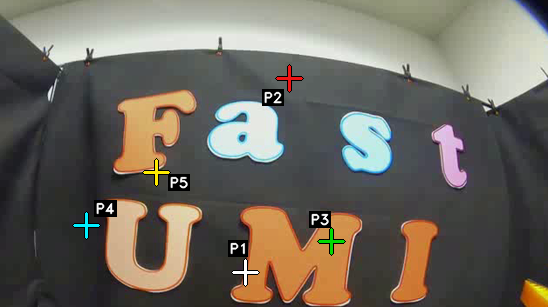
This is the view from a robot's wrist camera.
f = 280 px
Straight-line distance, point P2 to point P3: sixty-eight centimetres.
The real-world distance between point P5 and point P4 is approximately thirty-four centimetres.
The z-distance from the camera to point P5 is eighty-four centimetres.
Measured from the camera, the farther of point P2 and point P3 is point P2.
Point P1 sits seventy-two centimetres from the camera.
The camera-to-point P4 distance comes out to seventy-seven centimetres.
